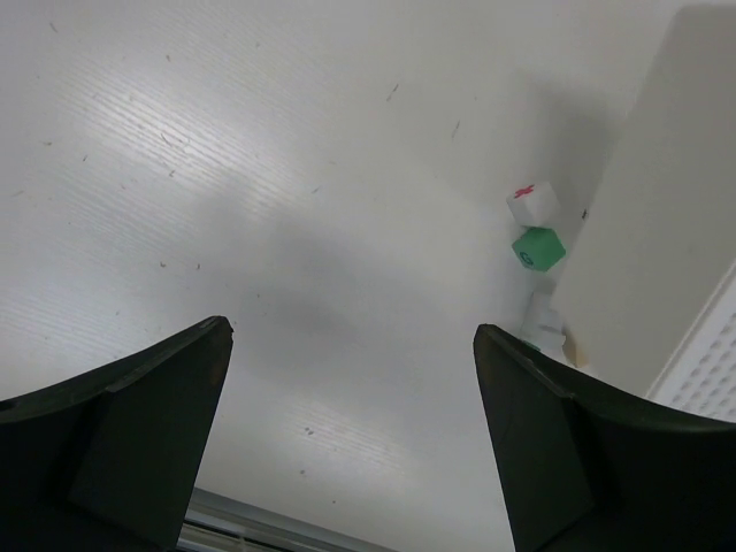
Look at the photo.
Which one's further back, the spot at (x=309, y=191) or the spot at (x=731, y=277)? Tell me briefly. My answer is the spot at (x=309, y=191).
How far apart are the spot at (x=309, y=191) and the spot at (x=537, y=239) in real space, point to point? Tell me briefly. They're about 206 mm apart.
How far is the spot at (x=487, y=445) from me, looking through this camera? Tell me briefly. It's 463 mm away.
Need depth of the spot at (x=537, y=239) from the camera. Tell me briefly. Maybe 404 mm.
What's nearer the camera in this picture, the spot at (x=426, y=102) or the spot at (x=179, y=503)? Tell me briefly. Pretty sure it's the spot at (x=179, y=503).
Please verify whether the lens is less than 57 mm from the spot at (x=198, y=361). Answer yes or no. No.
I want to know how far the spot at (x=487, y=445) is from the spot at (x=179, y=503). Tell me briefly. Best guess: 405 mm.
